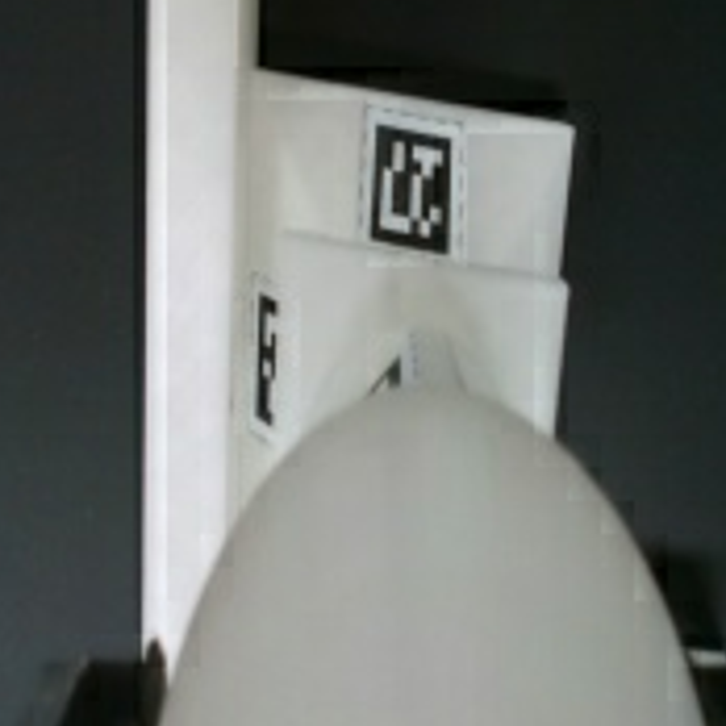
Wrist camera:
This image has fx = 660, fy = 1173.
Input: What's the distance from my viewpoint to the surface at x=415, y=223 (cm)?
Output: 16.7 centimeters.
Input: What's the distance from my viewpoint to the surface at x=632, y=473 (cm)?
Output: 19.7 centimeters.
Input: What's the distance from my viewpoint to the surface at x=544, y=194 (cm)?
Output: 17.5 centimeters.
Input: What's the distance from my viewpoint to the surface at x=277, y=319 (cm)?
Output: 12.8 centimeters.
Input: What's the distance from my viewpoint to the surface at x=415, y=27 (cm)?
Output: 17.9 centimeters.
Input: What's the distance from my viewpoint to the surface at x=657, y=219 (cm)?
Output: 18.6 centimeters.
Input: What distance separates the surface at x=415, y=27 from the surface at x=277, y=319 (cm)?
Output: 7.6 centimeters.
